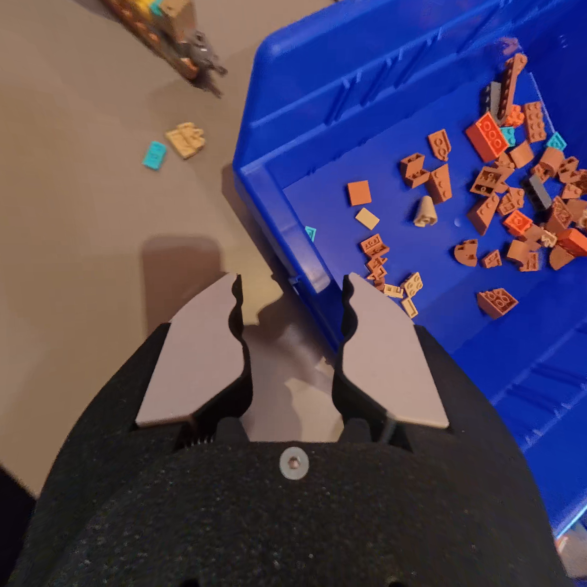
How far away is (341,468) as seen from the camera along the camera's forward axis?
49 mm

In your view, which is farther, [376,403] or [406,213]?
[406,213]

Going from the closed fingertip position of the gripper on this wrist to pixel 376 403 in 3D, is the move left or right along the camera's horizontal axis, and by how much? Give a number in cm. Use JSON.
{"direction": "right", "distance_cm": 2.2}

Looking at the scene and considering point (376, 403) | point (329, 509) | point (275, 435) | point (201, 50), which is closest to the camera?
point (329, 509)

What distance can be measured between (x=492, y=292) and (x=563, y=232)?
83 millimetres

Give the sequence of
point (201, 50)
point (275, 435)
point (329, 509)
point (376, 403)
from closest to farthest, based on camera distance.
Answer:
point (329, 509), point (376, 403), point (201, 50), point (275, 435)

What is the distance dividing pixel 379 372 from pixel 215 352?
51 millimetres

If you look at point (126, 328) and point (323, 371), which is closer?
point (126, 328)

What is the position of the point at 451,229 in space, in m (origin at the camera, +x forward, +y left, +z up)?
(0.200, -0.128, 0.052)

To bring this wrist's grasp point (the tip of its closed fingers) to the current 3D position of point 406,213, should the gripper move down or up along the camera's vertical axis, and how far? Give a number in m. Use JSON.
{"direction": "up", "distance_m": 0.052}

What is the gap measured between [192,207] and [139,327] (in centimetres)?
8.5

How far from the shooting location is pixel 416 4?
0.091 meters

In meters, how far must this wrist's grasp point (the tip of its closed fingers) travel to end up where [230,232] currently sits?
0.059

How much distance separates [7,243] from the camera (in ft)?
0.464

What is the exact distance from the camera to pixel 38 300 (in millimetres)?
146

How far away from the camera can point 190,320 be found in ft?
0.300

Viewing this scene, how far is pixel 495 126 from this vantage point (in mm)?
190

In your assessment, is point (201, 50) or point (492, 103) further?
point (492, 103)

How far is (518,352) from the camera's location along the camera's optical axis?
17.7 cm

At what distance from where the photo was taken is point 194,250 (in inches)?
6.45

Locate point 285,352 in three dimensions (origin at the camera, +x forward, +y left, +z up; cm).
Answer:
(18.0, 0.6, -4.3)

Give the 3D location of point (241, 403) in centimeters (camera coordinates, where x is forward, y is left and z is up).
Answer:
(7.4, 1.5, -3.3)

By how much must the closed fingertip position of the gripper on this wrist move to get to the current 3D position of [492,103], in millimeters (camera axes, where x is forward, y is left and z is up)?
(50, -157, 140)

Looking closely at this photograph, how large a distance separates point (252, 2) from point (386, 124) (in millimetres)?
120

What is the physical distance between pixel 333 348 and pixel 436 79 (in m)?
0.183

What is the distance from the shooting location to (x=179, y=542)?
0.040 metres

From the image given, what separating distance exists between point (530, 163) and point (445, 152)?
0.301 ft
